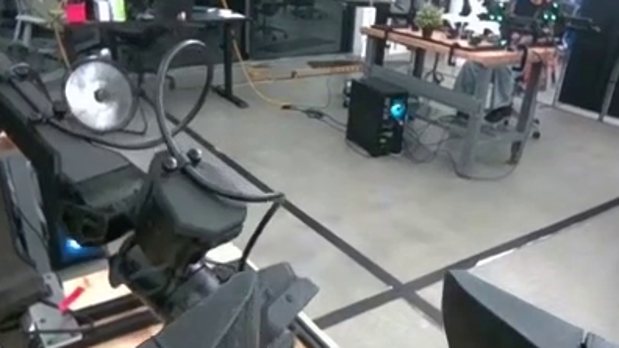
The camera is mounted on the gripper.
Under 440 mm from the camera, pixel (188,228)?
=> Yes.
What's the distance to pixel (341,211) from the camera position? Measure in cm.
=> Roughly 298.1 cm.
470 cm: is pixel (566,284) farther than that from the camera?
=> No.
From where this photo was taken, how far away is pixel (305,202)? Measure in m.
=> Roughly 3.065 m.
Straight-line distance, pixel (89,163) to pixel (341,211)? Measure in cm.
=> Roughly 259.9 cm.
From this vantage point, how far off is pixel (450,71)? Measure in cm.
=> Roughly 382.7 cm.
